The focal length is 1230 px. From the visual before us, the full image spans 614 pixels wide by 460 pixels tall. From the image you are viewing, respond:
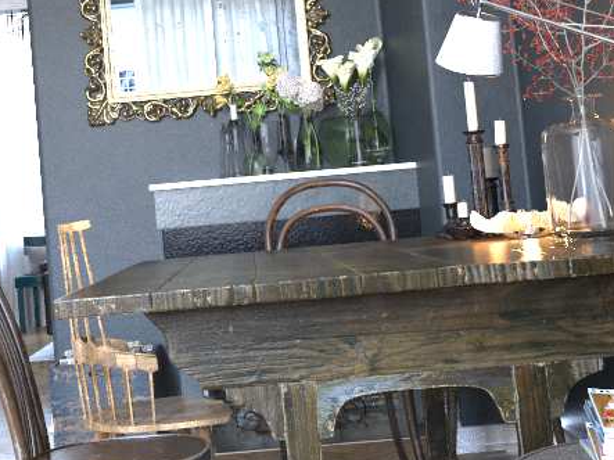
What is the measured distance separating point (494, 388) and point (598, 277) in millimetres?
255

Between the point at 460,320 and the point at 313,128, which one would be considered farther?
the point at 313,128

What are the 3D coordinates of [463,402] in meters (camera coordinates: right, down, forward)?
(0.51, 0.56, 4.12)

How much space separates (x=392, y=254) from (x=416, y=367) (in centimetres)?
50

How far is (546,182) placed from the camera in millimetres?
2516

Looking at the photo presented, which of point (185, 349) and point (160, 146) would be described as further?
point (160, 146)

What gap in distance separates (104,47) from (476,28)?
328 centimetres

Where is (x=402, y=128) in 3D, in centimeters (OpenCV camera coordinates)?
(38, -40, 487)

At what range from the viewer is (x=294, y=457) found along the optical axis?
2097 mm

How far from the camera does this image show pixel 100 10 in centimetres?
511

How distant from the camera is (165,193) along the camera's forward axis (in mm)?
4562

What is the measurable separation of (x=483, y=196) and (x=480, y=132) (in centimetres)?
17

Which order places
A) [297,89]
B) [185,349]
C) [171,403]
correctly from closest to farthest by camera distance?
[185,349] → [171,403] → [297,89]

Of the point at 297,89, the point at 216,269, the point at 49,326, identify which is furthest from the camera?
the point at 49,326

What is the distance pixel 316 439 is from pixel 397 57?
2.93 metres

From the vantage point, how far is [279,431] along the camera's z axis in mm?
2097

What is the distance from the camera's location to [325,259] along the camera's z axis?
101 inches

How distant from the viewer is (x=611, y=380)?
341cm

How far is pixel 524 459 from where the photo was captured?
1817mm

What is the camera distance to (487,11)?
162 inches

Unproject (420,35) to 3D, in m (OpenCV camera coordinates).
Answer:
(0.39, -0.66, 4.17)

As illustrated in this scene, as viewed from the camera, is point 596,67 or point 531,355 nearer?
point 531,355

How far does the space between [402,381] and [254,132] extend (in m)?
2.95
